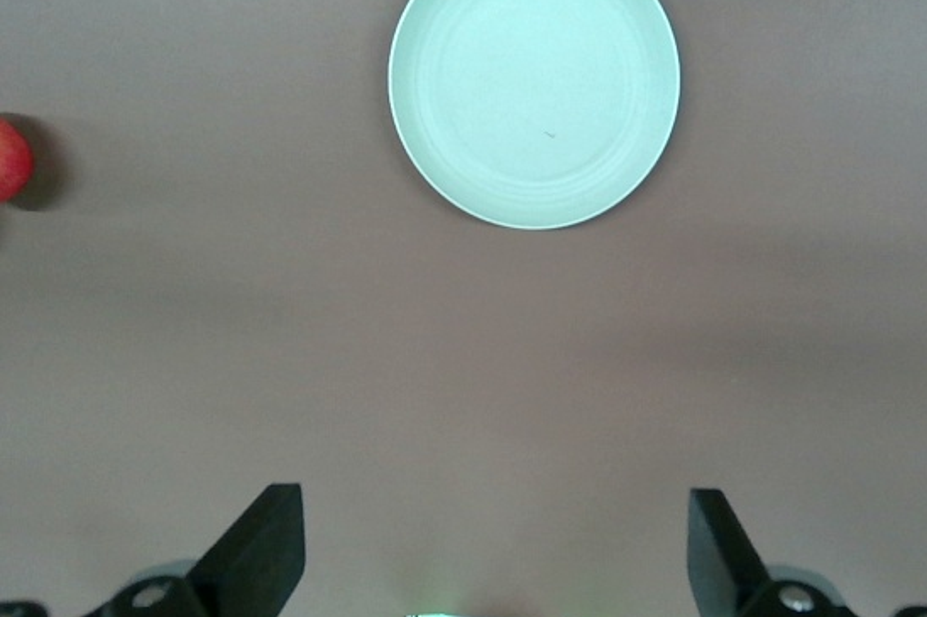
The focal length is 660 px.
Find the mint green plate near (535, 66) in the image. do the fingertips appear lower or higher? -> Lower.
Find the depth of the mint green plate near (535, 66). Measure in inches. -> Approximately 20.5 in.
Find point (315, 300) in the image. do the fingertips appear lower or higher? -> Lower.
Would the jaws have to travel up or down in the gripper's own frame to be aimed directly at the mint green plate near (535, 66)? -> Up.
